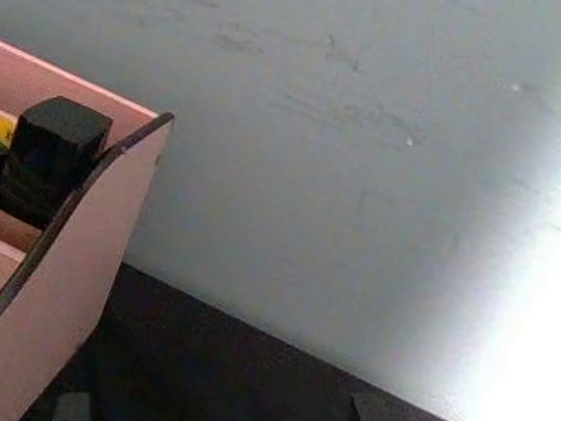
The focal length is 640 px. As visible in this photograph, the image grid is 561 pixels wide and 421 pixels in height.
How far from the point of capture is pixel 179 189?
1.410 feet

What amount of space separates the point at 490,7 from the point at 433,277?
6.52 inches

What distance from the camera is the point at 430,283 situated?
16.86 inches

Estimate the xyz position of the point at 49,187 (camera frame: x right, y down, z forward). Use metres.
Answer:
(-0.086, -0.009, 0.230)

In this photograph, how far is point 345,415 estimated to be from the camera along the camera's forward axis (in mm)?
397

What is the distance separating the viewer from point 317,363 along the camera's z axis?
0.432m

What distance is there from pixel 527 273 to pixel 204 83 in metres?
0.232

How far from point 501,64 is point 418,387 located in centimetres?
22.0

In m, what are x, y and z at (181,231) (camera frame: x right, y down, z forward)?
(-0.069, 0.015, 0.441)

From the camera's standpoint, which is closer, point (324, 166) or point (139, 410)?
point (139, 410)

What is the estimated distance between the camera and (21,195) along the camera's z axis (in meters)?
0.232

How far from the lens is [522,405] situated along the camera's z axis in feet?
1.473

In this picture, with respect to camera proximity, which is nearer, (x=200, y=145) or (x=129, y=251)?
(x=200, y=145)

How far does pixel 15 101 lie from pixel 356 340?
273 mm

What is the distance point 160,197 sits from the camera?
43.4cm

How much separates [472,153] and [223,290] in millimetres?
185

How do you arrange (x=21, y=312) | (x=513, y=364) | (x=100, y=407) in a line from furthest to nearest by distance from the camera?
(x=513, y=364)
(x=100, y=407)
(x=21, y=312)

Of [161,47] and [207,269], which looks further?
[207,269]

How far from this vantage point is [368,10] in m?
0.375

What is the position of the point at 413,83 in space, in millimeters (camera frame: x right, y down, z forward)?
(76, -74, 386)

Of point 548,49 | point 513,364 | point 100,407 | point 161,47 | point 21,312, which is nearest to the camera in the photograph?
point 21,312

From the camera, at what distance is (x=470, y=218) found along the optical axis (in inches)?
16.14

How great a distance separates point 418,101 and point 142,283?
0.686 ft
